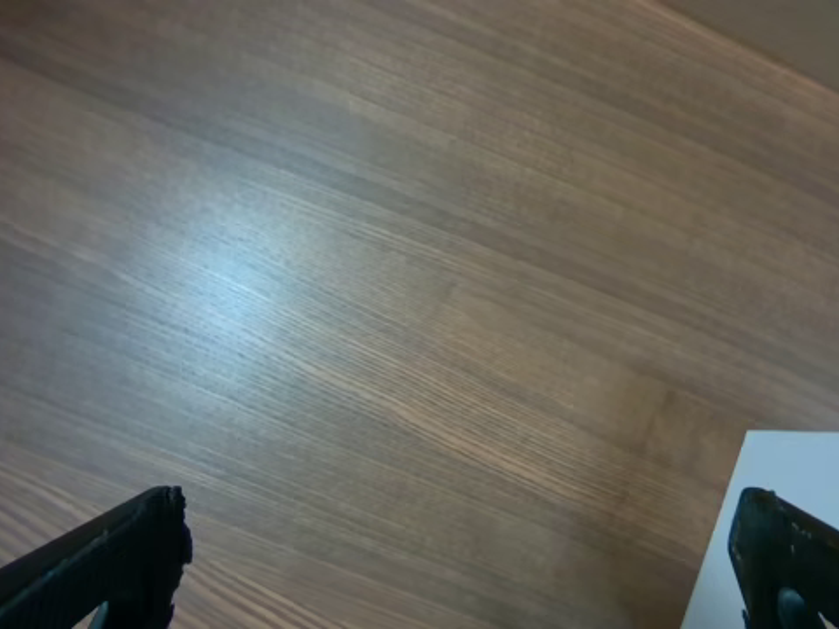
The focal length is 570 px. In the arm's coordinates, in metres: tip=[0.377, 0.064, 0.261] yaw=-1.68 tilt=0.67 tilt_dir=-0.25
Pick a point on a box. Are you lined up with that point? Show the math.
Box: at (817, 465)
Going straight down, the gripper lands at: (413, 455)
Error right in the picture ≈ 0.223 m
Error up in the picture ≈ -0.003 m
Picture right, in the arm's axes = (cos(yaw), sin(yaw)) = (cos(-1.68), sin(-1.68)) = (-0.109, -0.994)
Picture up, in the arm's axes = (-sin(yaw), cos(yaw)) = (0.994, -0.109)
Move = error right · picture right + error up · picture up = 0.223 · (-0.109, -0.994) + (-0.003) · (0.994, -0.109) = (-0.027, -0.221) m
New position = tip + move = (0.377, 0.064) + (-0.027, -0.221) = (0.350, -0.157) m
Distance to move = √((-0.027)² + (-0.221)²) = 0.223 m
Lined up (within 0.02 m)? 0.223 ≥ 0.02, so no
